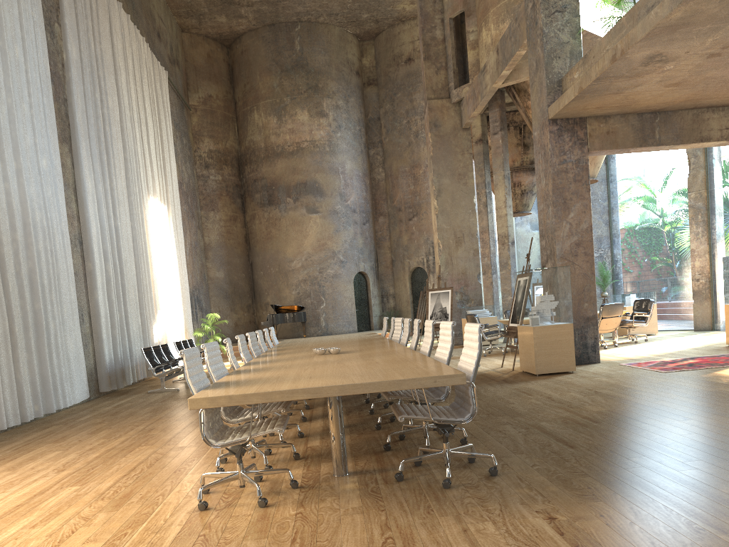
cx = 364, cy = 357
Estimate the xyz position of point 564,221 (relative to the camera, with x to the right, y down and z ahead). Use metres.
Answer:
(3.15, -2.14, 9.82)

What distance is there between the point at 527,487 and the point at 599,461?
768 millimetres

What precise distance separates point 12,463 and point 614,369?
304 inches

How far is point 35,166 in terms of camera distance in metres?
9.31

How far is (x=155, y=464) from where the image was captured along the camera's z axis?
17.8ft

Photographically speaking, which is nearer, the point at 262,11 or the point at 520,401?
the point at 520,401

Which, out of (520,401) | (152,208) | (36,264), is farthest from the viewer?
(152,208)

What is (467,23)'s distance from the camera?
15.6 m

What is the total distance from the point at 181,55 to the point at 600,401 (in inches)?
823

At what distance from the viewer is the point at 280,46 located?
22346 mm

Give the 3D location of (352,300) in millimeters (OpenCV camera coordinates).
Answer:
(-440, -2170, 23443)

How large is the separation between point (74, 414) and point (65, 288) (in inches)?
83.8

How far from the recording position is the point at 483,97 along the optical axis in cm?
1423

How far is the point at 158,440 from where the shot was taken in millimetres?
6557

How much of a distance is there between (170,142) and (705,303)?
14877 mm

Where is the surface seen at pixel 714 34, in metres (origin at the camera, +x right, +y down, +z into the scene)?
(3.85, -3.56, 6.89)

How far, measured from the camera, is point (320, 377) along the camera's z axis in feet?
13.5

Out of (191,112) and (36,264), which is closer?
(36,264)

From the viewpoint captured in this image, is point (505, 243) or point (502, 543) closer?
point (502, 543)

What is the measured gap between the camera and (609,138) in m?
9.76

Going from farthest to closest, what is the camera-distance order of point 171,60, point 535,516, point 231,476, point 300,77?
point 300,77
point 171,60
point 231,476
point 535,516

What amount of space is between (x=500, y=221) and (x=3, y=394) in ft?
39.5

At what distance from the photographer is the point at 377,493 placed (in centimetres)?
400
